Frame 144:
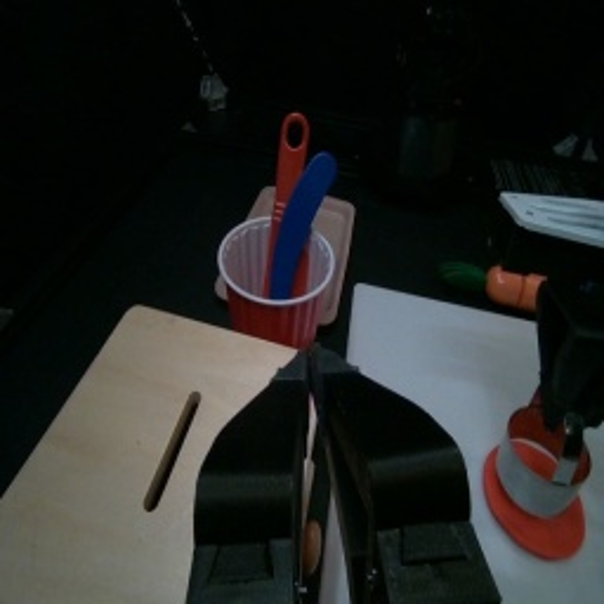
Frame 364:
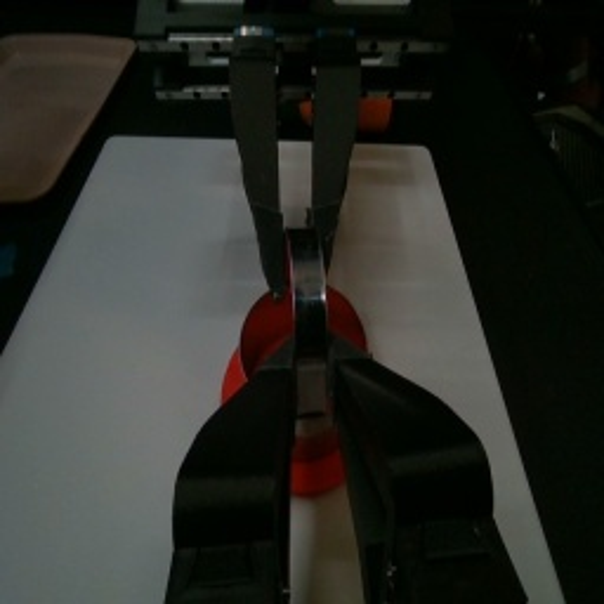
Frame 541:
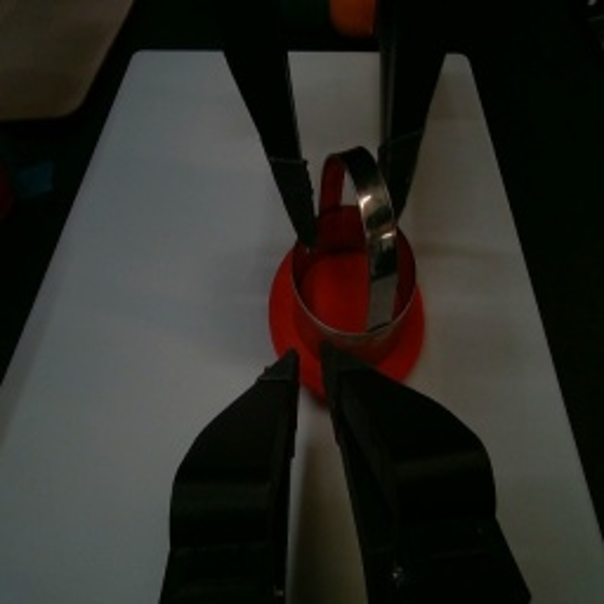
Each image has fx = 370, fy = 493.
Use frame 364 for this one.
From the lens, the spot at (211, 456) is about 7.7 cm away.
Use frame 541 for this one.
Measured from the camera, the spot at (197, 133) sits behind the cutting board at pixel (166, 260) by 4.6 cm.
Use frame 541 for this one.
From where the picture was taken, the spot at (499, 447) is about 15.9 cm away.
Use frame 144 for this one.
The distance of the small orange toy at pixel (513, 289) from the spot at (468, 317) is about 5.8 cm.
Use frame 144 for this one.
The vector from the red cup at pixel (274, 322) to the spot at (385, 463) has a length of 23.6 cm.
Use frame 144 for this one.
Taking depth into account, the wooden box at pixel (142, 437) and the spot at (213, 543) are 16.7 cm apart.
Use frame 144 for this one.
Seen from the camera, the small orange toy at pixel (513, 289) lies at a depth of 43.1 cm.
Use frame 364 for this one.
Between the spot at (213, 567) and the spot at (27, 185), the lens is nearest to the spot at (213, 567).
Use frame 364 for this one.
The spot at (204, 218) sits 22.1 cm from the camera.
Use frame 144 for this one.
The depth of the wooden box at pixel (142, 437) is 21.5 cm.
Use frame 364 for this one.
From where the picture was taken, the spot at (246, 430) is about 8.6 cm away.
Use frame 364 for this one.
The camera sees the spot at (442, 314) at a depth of 19.2 cm.
